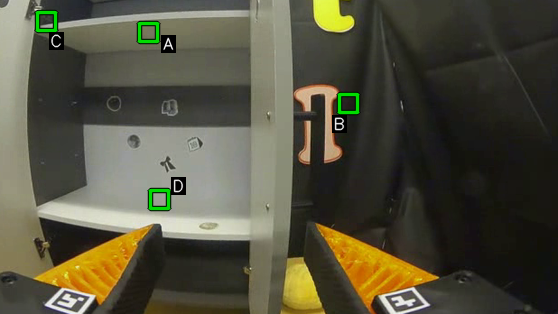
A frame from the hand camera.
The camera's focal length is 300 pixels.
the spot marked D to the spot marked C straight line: 617mm
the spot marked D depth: 772mm
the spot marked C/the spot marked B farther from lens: the spot marked B
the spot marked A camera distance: 528mm
